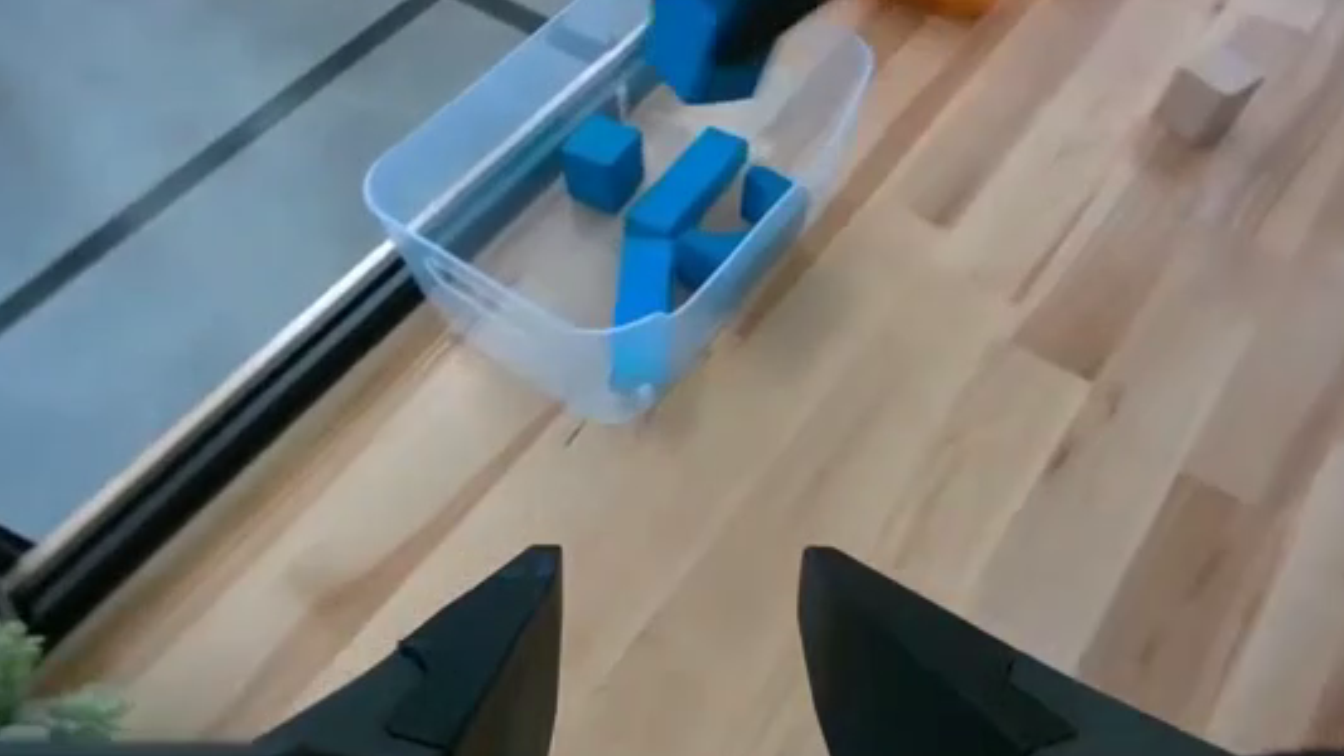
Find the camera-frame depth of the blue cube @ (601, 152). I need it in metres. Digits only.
0.398
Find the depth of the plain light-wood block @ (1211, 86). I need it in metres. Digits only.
0.394
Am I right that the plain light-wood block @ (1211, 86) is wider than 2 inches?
no
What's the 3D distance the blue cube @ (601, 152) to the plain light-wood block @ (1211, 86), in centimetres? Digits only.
30.0
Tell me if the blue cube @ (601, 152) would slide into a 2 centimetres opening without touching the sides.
no
